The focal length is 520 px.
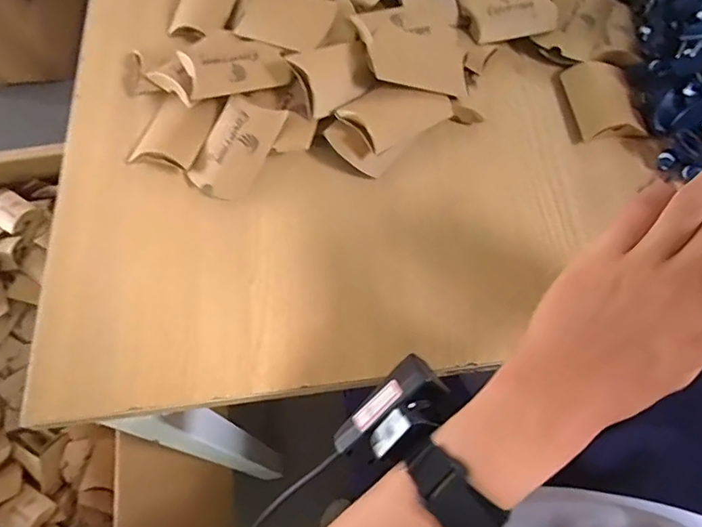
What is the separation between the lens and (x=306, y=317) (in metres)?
0.39

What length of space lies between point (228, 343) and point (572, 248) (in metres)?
0.27

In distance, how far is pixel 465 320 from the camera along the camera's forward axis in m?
0.39

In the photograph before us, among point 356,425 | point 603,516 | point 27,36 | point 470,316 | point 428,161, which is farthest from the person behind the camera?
point 27,36

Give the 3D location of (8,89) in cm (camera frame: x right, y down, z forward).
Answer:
(-93.6, -47.7, 151.6)

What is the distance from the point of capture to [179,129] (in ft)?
1.46

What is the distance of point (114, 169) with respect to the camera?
1.493 ft

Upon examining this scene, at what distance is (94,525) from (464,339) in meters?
0.67

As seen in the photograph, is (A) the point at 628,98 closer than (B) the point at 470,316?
No

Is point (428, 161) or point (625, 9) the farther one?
point (625, 9)

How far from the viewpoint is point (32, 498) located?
783mm

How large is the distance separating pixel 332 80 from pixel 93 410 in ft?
1.00

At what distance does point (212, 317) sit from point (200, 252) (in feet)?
0.18

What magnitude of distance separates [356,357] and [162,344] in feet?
0.46

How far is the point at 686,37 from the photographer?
431 millimetres

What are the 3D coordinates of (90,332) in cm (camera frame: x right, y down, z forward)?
(-18.7, 5.0, 39.4)

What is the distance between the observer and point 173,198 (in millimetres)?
438

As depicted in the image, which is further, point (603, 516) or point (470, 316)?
point (603, 516)

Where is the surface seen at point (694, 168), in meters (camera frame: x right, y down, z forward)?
(0.285, -0.079, 0.412)

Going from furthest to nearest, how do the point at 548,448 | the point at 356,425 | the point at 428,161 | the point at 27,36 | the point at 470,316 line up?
the point at 27,36
the point at 428,161
the point at 470,316
the point at 356,425
the point at 548,448

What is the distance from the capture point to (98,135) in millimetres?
475

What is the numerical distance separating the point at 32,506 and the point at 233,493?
0.893 feet

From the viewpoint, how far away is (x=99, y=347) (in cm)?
38.8
